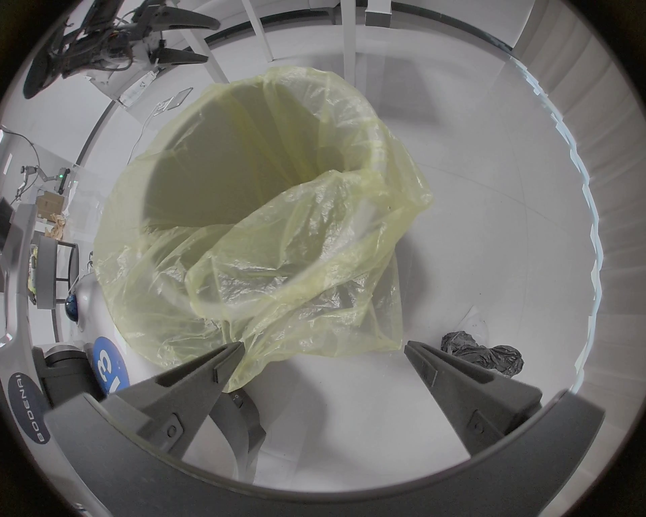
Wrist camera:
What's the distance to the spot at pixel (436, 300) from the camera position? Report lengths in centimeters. Depth: 29.9 centimeters.
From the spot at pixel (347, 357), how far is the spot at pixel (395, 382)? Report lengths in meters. It's about 0.115 meters.
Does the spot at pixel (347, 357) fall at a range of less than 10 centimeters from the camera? nope
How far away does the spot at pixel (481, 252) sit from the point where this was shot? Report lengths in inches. The spot at pixel (481, 252) sits about 11.6 inches away.
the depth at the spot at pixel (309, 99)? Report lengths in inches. About 4.7 inches.
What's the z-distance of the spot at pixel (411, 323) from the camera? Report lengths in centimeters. The spot at pixel (411, 323) sits about 30.1 centimeters away.
